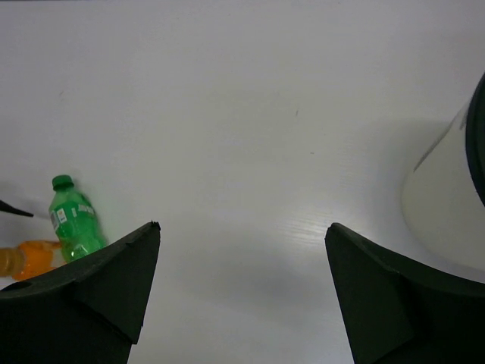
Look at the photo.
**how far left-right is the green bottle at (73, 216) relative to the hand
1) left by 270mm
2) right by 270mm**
1) left by 270mm

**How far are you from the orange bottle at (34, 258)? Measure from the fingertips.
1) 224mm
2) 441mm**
2) 441mm

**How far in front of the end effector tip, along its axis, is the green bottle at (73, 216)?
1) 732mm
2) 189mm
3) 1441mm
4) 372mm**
2) 189mm

